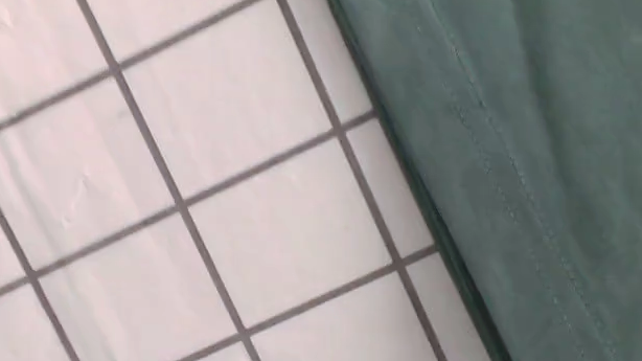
Query: How far back from the lens is the spot at (406, 189)?
A. 95.1 cm
B. 25.0 cm
C. 60.9 cm
D. 39.0 cm
Result: B
Query: Estimate, in the real 3D scene, the distance from the spot at (406, 189) to the spot at (552, 337).
A. 12.6 cm
B. 5.6 cm
C. 8.4 cm
Result: B
Query: distance the spot at (82, 69) and the spot at (81, 24)
Result: 1.1 cm
Query: the depth at the spot at (224, 121)?
A. 6.9 cm
B. 24.7 cm
C. 3.7 cm
D. 13.1 cm
Result: B
Query: depth from camera for the spot at (81, 24)
A. 24.4 cm
B. 16.2 cm
Result: A
Query: Between the spot at (224, 121) and the spot at (351, 98), what's the distance?
A. 3.4 cm
B. 1.8 cm
Result: A
Query: Say the depth of the spot at (82, 69).
A. 11.5 cm
B. 5.4 cm
C. 2.5 cm
D. 24.6 cm
Result: D
